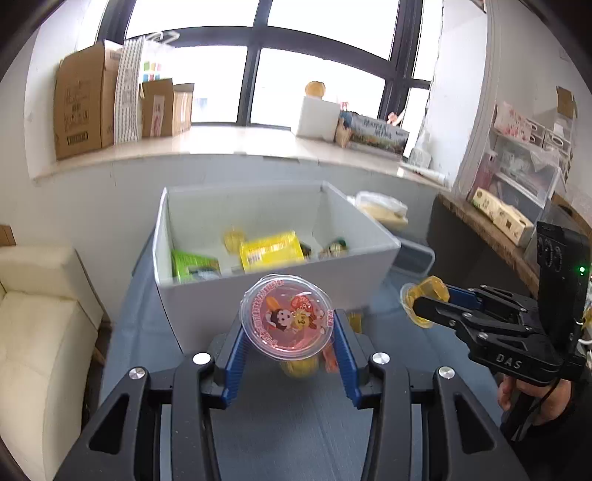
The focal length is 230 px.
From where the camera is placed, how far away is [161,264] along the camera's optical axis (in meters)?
0.209

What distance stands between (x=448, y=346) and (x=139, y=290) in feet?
1.644

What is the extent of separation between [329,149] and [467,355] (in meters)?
0.708

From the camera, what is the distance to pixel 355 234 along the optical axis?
35.4cm

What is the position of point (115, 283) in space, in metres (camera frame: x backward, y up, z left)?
(-0.608, -0.093, 0.605)

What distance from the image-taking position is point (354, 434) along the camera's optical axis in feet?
0.606

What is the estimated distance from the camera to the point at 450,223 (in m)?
0.770

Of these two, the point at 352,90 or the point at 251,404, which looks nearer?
the point at 251,404

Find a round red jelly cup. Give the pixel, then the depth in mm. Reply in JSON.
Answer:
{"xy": [286, 318], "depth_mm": 108}

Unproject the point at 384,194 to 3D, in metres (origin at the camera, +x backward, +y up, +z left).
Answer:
(-0.625, 0.187, -0.280)

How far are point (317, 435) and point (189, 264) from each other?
0.281 m

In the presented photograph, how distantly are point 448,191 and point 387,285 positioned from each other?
1.892 ft

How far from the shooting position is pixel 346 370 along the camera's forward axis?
0.078 m

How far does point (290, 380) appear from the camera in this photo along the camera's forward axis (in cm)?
23.3

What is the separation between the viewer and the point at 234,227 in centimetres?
38.6

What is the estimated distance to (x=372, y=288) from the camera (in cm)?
31.0

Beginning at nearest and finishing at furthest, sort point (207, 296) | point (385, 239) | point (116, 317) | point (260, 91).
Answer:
1. point (207, 296)
2. point (385, 239)
3. point (116, 317)
4. point (260, 91)

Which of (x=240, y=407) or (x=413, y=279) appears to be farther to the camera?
(x=413, y=279)
